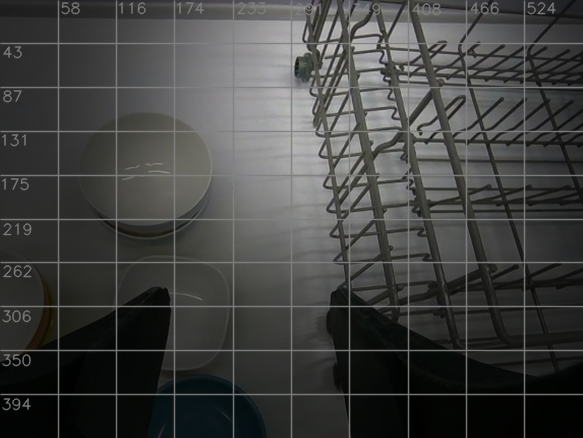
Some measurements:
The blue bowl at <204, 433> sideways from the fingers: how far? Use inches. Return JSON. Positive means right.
{"right_in": -1.9}
